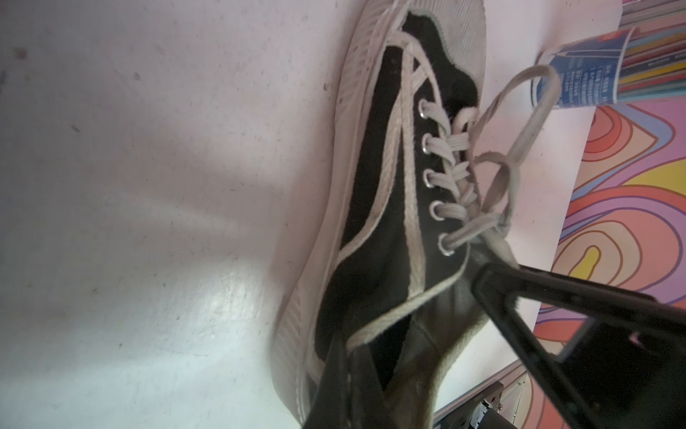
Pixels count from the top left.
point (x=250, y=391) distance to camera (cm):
13.5
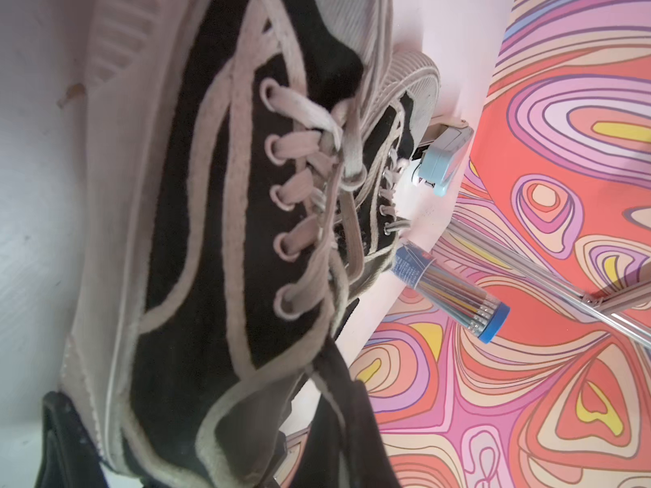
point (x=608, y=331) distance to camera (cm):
68.6
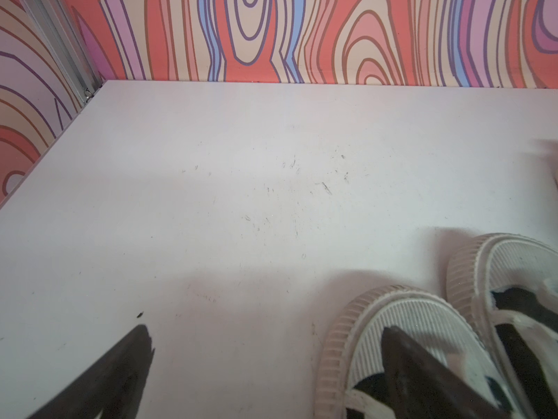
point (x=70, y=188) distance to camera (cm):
21.4
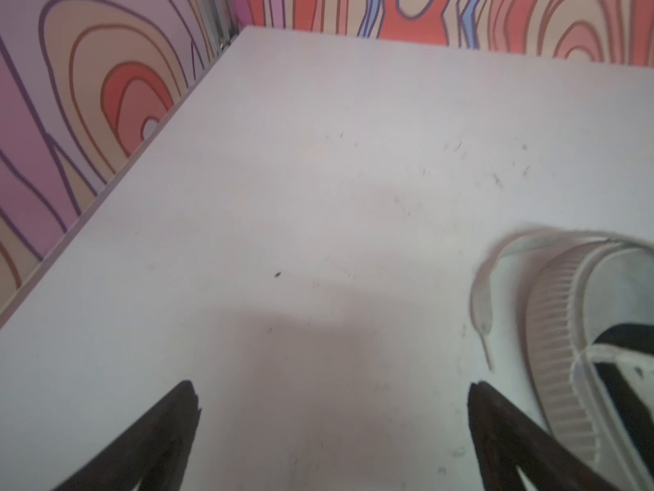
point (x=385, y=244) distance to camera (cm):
19.3
